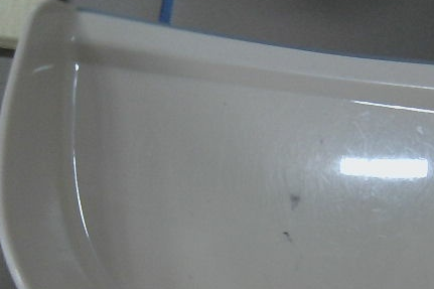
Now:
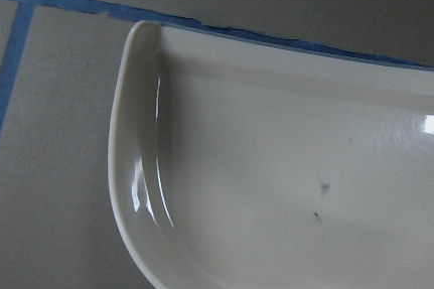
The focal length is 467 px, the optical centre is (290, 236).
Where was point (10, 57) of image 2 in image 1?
out of view
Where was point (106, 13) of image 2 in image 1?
out of view
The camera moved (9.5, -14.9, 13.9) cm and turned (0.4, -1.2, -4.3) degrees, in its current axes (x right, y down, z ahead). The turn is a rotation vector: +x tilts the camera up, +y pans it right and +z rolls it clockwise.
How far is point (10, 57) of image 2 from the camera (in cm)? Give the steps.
In image 1: out of view, so can't triangulate
Depth by eye ≈ 26.3 cm
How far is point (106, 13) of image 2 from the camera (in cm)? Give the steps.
In image 1: out of view, so can't triangulate
Depth by eye ≈ 27.1 cm
